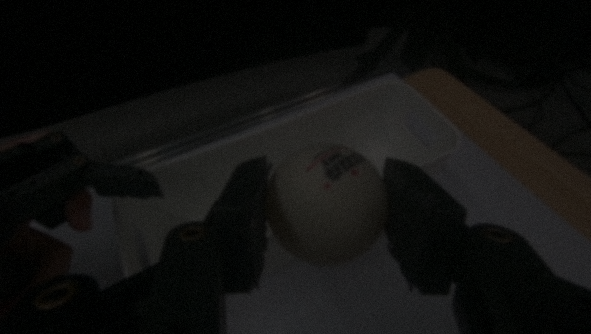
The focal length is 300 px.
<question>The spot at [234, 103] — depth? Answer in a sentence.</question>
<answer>The camera is 134.8 centimeters from the spot at [234, 103].</answer>
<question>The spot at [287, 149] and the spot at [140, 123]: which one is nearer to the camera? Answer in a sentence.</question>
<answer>The spot at [287, 149] is nearer.</answer>
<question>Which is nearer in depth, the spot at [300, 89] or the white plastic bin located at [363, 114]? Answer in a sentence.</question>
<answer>It looks like the white plastic bin located at [363, 114] is nearer.</answer>
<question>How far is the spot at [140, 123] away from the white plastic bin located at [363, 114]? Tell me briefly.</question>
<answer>122.6 centimeters or so.</answer>
